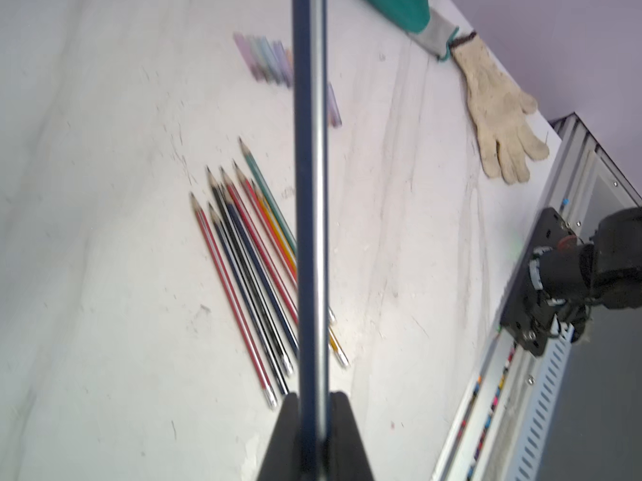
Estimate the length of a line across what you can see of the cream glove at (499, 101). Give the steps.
True size ≈ 20.6 cm
Edge pixels: (484, 43), (522, 182)
Apparent size = √((522 - 484)² + (182 - 43)²) = 144 px
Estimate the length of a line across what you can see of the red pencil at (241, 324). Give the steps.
True size ≈ 18.5 cm
Edge pixels: (191, 193), (274, 407)
Apparent size = √((274 - 191)² + (407 - 193)²) = 230 px
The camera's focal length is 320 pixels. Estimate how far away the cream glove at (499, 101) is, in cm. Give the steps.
Depth = focal length × true size / apparent size = 320 × 20.6 / 144 = 45.8 cm
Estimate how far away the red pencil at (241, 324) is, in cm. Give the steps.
Depth = focal length × true size / apparent size = 320 × 18.5 / 230 = 25.7 cm
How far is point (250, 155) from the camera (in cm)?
30.8
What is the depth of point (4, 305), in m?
0.218
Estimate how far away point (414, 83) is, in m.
0.426
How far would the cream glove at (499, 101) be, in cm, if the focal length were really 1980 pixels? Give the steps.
Depth = focal length × true size / apparent size = 1980 × 20.6 / 144 = 283.2 cm
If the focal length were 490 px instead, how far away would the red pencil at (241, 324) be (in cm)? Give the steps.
Depth = focal length × true size / apparent size = 490 × 18.5 / 230 = 39.4 cm
